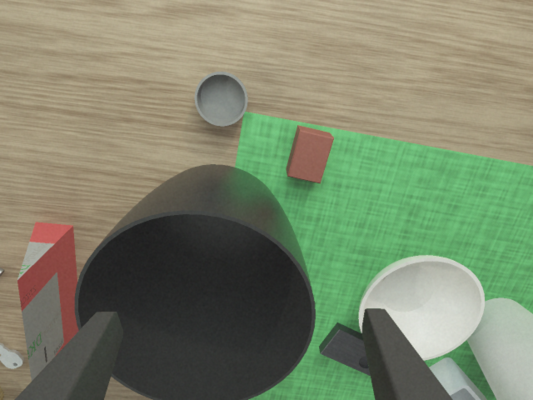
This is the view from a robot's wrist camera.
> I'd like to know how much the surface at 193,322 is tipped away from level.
84 degrees
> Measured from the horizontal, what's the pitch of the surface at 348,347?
0 degrees
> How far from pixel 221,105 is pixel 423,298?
23.8cm
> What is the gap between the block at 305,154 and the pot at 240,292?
1.7cm
